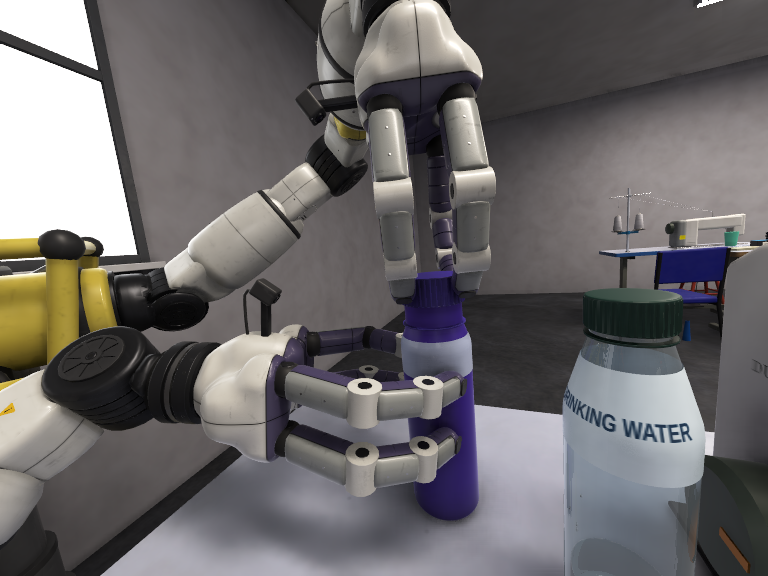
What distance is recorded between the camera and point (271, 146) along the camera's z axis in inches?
80.20

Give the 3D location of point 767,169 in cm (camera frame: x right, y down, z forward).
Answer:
(506.7, -156.6, 379.7)

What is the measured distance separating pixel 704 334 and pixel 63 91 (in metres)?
4.53

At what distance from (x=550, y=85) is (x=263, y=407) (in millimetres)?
5190

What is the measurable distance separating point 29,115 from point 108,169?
0.23m

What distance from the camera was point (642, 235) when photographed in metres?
4.38

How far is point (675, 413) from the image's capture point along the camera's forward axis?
14.8 centimetres

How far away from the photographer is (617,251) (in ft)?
10.62

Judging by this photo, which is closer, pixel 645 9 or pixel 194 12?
pixel 194 12

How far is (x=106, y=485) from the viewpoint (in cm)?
114.0

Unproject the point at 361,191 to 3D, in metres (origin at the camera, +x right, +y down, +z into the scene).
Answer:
(-0.263, -1.128, 3.358)

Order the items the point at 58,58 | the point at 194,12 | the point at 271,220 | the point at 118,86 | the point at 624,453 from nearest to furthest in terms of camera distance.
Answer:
the point at 624,453
the point at 271,220
the point at 58,58
the point at 118,86
the point at 194,12

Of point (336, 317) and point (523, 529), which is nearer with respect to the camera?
point (523, 529)

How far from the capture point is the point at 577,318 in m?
3.42

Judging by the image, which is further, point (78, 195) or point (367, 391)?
point (78, 195)

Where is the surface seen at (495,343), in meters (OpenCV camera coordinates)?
(1.113, 0.554, 2.868)

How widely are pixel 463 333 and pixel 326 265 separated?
2435mm

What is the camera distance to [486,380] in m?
2.14

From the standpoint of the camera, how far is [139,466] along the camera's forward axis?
4.083ft

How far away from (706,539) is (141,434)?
1.73 m

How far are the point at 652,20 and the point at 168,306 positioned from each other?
4.64 metres

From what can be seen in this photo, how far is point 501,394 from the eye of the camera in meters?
1.94

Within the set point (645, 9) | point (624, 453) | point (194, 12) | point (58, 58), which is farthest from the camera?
point (645, 9)
